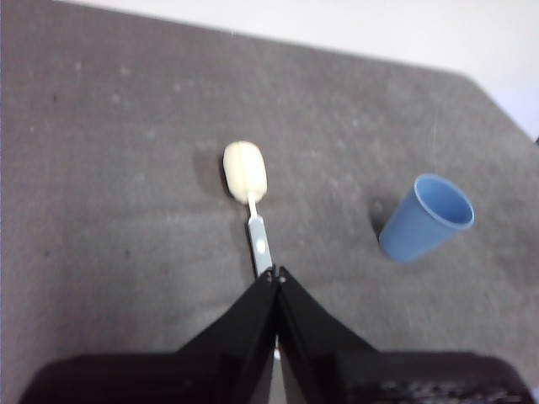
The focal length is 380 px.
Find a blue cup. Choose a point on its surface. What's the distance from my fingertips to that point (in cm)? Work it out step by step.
Where the fingertips would meet: pixel (275, 279), depth ≈ 13.3 cm
Blue cup: pixel (425, 216), depth ≈ 45.3 cm
Forward = object depth - fingertip depth = 45.3 - 13.3 = 32.0 cm
Right of the fingertips ≈ 17.7 cm
Down from the fingertips ≈ -1.0 cm
Straight-line distance = √(forward² + right² + down²) = √(32.0² + 17.7² + (-1.0)²) = 36.6 cm
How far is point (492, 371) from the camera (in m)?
0.05
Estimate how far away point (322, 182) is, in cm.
58.9
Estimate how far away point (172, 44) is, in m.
0.69
